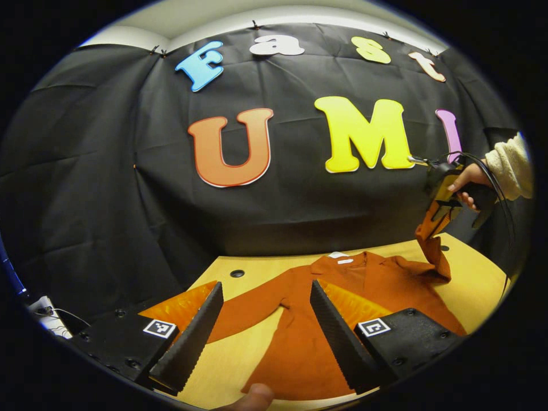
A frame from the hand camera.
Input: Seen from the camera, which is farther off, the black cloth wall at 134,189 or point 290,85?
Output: The black cloth wall at 134,189 is farther.
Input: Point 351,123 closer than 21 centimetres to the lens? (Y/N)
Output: N
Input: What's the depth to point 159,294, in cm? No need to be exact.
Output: 59 centimetres.
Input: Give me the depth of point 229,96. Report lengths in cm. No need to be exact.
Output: Close to 53 centimetres.
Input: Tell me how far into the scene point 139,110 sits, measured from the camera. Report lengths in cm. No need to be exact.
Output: About 52 centimetres from the camera.
